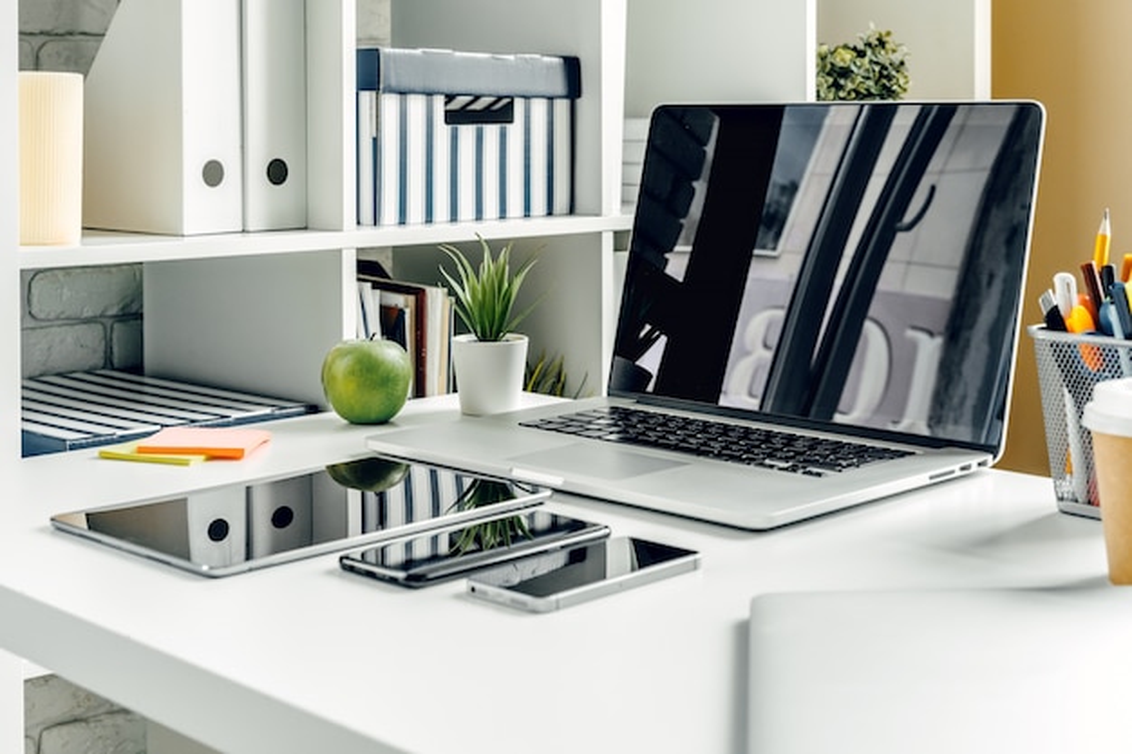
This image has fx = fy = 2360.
Quick one: depth of the laptop keyboard near [718, 440]? Tell me briefly.
=> I'd say 131 cm.
wondering how long the tablet near [297, 514] is
Tell me briefly.
=> 24 cm or so.
Tell me the distance between the tablet near [297, 514] and the laptop keyboard near [718, 440]. Tell me briefly.
=> I'd say 26 cm.
